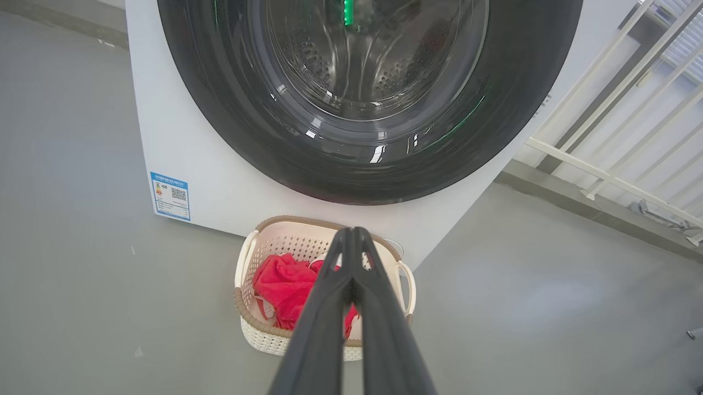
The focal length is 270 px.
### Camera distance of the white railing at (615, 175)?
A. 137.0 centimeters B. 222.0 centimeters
A.

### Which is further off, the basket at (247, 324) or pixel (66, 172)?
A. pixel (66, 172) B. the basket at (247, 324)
A.

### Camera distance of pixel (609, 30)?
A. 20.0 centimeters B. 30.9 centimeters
B.

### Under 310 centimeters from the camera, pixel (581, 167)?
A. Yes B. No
A.

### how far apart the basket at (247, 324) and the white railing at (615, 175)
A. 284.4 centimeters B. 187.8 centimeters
B.

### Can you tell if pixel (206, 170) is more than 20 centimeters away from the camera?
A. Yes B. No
A.

